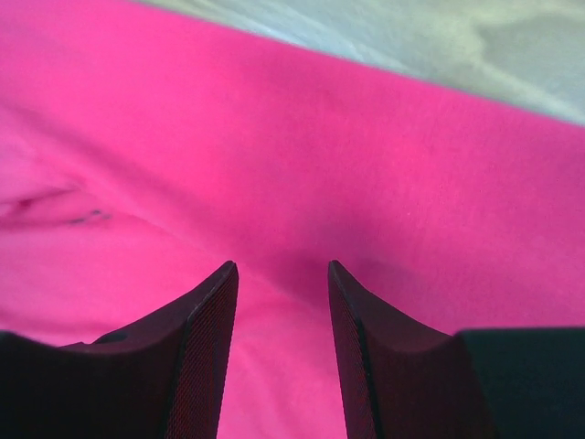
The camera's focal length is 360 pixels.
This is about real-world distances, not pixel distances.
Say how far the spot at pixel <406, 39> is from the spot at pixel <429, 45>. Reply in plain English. The direct distance between the spot at pixel <406, 39> and the spot at pixel <429, 45> works out to 0.9 centimeters.
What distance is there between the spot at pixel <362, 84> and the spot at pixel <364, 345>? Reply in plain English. A string stretched from the spot at pixel <362, 84> to the spot at pixel <364, 345> would measure 11.6 centimeters.
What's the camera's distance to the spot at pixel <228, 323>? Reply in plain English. From where the picture was taken, the spot at pixel <228, 323> is about 13.0 centimeters away.
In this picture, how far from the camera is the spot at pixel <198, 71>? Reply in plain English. The distance from the camera to the spot at pixel <198, 71> is 17.5 centimeters.
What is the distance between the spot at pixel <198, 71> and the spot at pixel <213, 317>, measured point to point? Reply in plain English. The spot at pixel <213, 317> lies at a distance from the spot at pixel <198, 71> of about 12.4 centimeters.
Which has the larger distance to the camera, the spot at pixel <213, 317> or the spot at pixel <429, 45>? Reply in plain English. Of the spot at pixel <213, 317> and the spot at pixel <429, 45>, the more distant from the viewpoint is the spot at pixel <429, 45>.
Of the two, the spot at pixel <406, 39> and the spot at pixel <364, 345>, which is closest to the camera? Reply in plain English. Of the spot at pixel <364, 345> and the spot at pixel <406, 39>, the one nearer the lens is the spot at pixel <364, 345>.
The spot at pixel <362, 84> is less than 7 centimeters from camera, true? no
